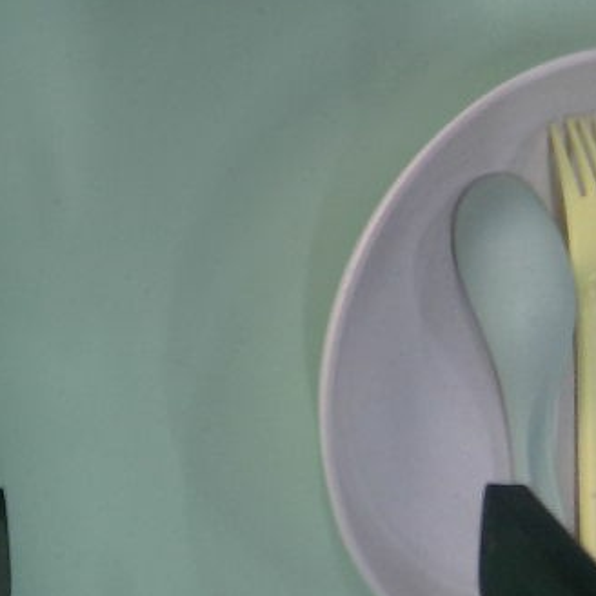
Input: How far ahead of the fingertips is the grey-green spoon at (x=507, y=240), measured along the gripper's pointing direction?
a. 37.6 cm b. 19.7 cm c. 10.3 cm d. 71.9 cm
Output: c.
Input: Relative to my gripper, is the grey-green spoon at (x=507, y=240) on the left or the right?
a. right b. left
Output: a.
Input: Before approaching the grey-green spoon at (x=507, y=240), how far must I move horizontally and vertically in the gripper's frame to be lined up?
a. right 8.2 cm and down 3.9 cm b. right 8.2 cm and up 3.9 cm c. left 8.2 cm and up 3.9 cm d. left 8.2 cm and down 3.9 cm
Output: b.
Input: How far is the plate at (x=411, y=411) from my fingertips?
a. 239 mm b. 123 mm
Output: b.
